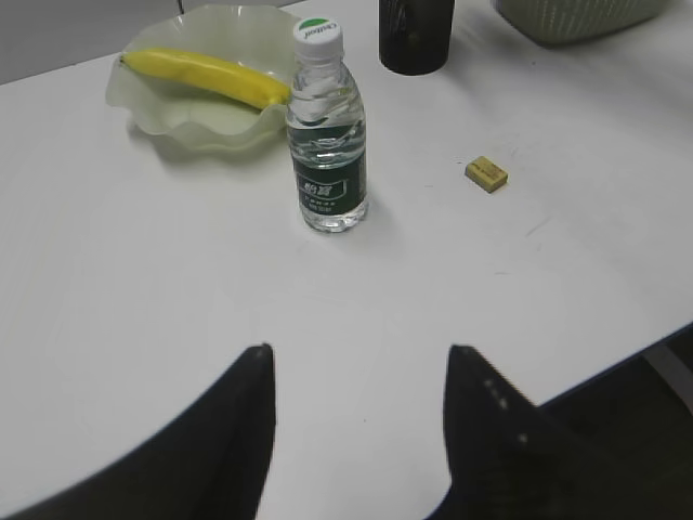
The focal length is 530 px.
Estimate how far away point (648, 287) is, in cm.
40.5
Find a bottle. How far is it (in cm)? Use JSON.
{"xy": [326, 141], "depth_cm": 37.3}
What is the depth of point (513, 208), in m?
0.458
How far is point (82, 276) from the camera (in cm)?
43.3
